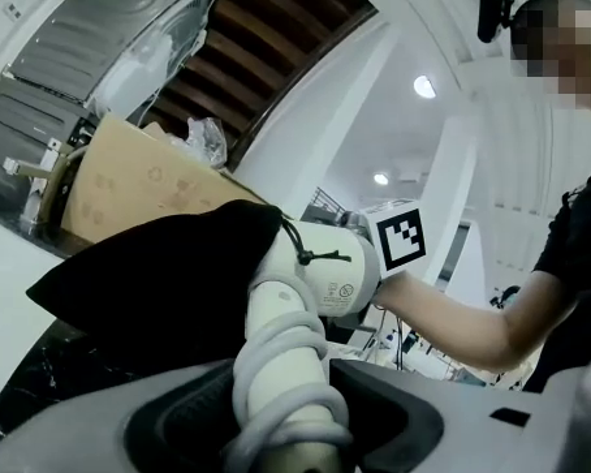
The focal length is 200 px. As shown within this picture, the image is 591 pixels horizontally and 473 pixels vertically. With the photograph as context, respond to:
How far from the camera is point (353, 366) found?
87 mm

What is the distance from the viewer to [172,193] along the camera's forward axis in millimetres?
370

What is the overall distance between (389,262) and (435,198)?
1.336 m

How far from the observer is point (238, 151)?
6.833 feet

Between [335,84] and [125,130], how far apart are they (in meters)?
1.161

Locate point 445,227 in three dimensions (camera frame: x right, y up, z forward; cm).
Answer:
(91.1, 7.7, 104.5)

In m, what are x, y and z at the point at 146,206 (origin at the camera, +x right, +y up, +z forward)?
(-0.314, 0.072, 0.355)

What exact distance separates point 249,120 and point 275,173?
1.317 metres

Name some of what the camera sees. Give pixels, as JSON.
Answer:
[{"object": "bag", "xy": [155, 278]}]

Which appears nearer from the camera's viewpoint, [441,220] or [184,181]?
[184,181]

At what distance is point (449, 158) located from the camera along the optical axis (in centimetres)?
121.6

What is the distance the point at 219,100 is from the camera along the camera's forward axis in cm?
173.4

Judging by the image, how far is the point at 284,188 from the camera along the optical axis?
81.7cm

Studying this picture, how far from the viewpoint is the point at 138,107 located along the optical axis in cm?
69.4

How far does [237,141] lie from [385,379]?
231.9 centimetres

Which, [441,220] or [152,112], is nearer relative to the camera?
[441,220]

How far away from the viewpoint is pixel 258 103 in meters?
1.724

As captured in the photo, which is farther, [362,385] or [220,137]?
[220,137]
